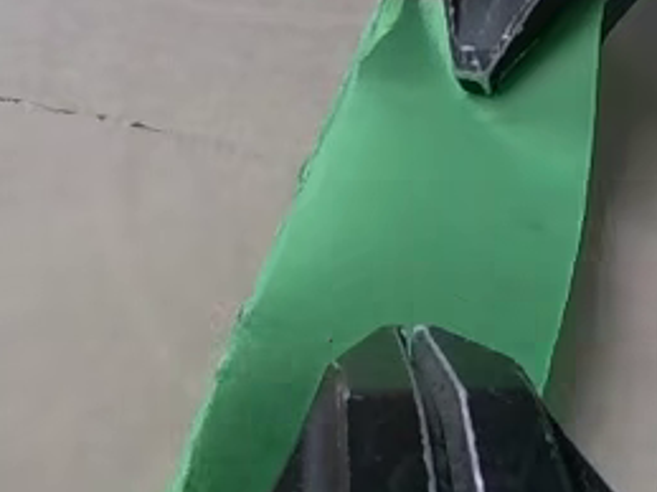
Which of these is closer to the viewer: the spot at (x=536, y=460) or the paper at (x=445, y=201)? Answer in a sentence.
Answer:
In this photo, of the spot at (x=536, y=460) and the paper at (x=445, y=201), the one closer to the camera is the spot at (x=536, y=460).
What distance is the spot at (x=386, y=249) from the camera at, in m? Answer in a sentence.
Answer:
Relative to the camera, the spot at (x=386, y=249) sits at a depth of 0.121 meters.
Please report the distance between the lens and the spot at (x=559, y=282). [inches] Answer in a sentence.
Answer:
The range from the camera to the spot at (x=559, y=282) is 4.8 inches.
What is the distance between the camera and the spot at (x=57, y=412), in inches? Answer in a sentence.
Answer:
The spot at (x=57, y=412) appears at a camera distance of 4.0 inches.
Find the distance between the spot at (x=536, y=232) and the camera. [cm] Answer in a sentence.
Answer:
Relative to the camera, the spot at (x=536, y=232) sits at a depth of 12.5 centimeters.
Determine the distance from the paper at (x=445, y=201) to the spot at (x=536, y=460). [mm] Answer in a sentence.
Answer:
Measured in 3D, the distance from the paper at (x=445, y=201) to the spot at (x=536, y=460) is 61 millimeters.
